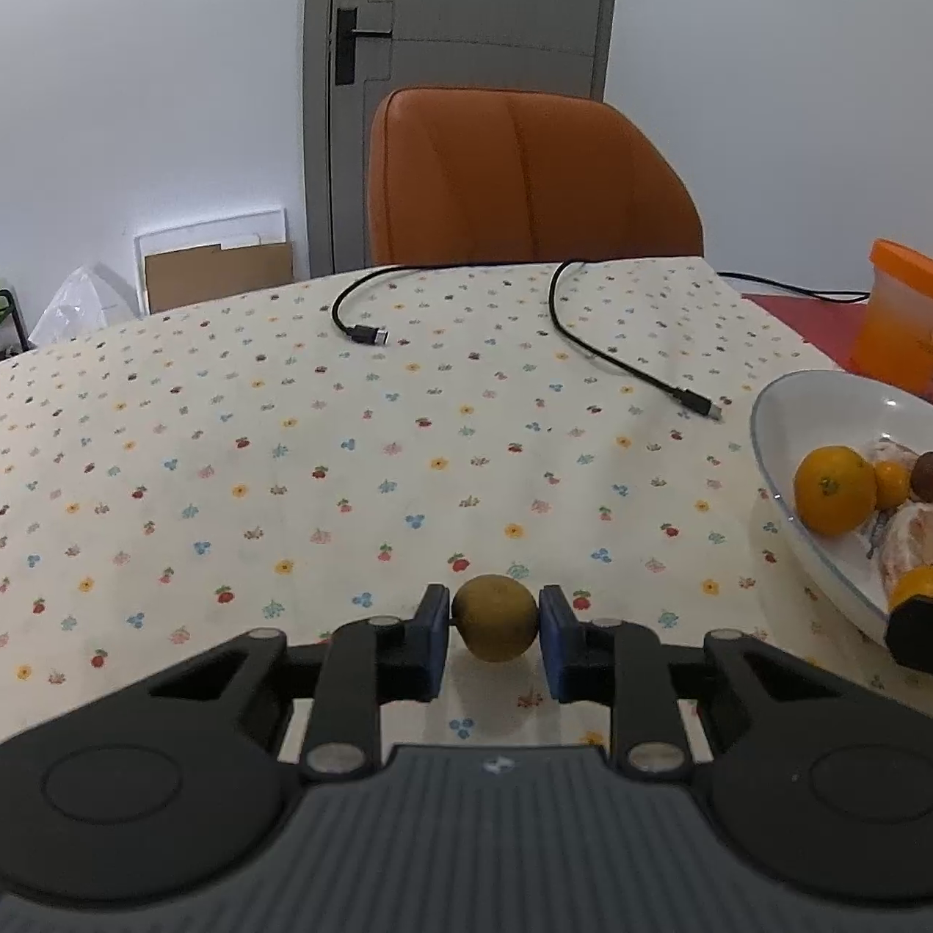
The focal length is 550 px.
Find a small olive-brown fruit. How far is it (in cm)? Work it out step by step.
Location: (493, 616)
Opposite edges: (476, 577), (518, 657)
Apparent size = √((518 − 476)² + (657 − 577)²) = 90 px
Actual size ≈ 2.5 cm
Depth = focal length × actual size / apparent size = 550 × 2.5 / 90 = 15.3 cm
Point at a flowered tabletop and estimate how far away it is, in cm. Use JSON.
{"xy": [283, 456], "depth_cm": 23.3}
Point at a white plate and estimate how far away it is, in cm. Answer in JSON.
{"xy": [783, 425], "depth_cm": 23.2}
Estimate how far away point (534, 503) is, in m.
0.22
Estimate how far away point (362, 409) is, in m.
0.26
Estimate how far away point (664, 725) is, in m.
0.07
